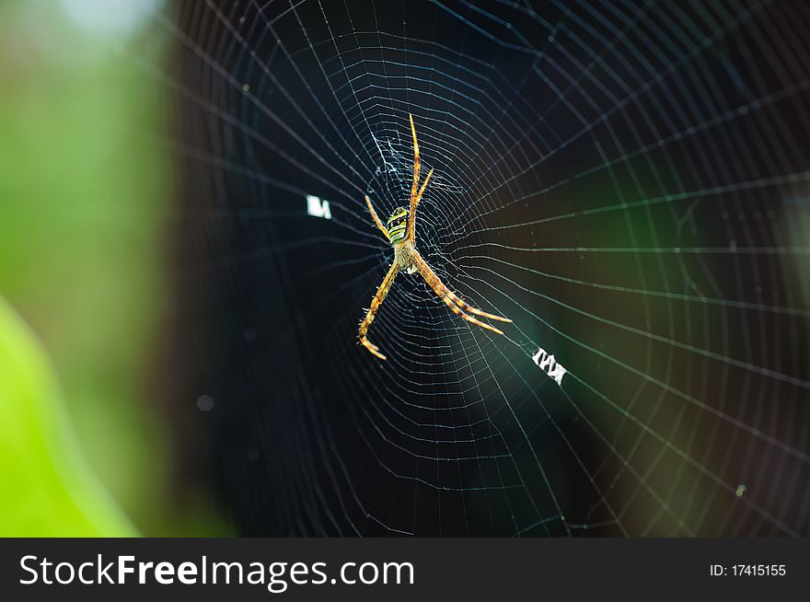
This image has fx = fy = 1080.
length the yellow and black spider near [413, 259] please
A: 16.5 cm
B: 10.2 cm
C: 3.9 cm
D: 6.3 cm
C
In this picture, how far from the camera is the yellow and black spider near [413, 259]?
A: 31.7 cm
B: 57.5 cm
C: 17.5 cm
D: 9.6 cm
C
